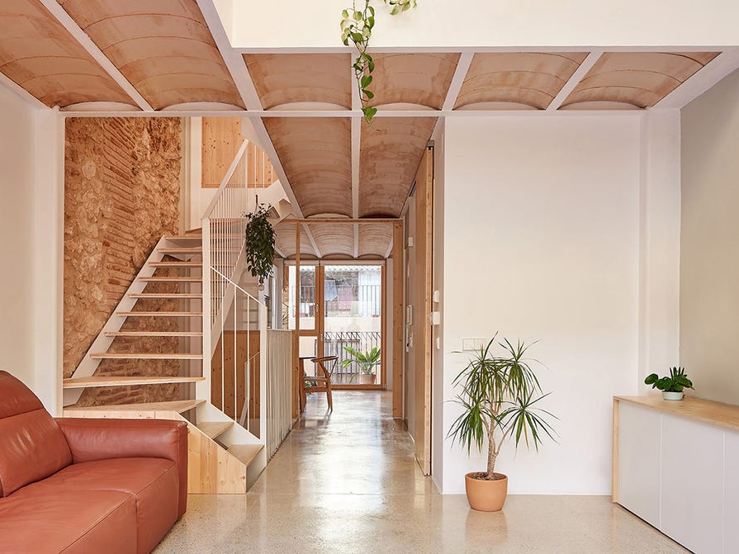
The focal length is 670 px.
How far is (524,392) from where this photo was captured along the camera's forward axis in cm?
424

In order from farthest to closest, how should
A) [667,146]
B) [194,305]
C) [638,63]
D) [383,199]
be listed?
[194,305]
[383,199]
[667,146]
[638,63]

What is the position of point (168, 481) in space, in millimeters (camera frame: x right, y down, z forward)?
(-1070, 1092, 3557)

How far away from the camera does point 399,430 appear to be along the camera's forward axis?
7.58 meters

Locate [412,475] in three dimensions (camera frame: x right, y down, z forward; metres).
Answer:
(0.33, 1.54, 5.19)

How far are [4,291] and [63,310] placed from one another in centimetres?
85

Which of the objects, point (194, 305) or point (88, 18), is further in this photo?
point (194, 305)

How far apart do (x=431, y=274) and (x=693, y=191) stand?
6.23 feet

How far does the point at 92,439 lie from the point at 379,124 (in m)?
2.83

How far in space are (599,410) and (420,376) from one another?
1559 millimetres

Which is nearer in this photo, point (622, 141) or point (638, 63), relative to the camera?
point (638, 63)

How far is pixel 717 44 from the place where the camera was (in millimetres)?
3440

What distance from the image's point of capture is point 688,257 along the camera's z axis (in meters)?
4.31

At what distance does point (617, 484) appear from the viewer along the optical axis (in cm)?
432

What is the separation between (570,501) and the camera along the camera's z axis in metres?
4.38

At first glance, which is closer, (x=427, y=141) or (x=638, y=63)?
(x=638, y=63)

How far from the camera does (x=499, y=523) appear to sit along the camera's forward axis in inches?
154

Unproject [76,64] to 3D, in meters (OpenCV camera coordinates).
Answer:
(-1.58, -1.14, 3.59)

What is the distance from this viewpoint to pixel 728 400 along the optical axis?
12.3ft

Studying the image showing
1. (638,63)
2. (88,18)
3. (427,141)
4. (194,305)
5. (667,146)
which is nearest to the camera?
(88,18)

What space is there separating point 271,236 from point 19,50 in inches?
179

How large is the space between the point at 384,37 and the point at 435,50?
27 centimetres

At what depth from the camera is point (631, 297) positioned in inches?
180
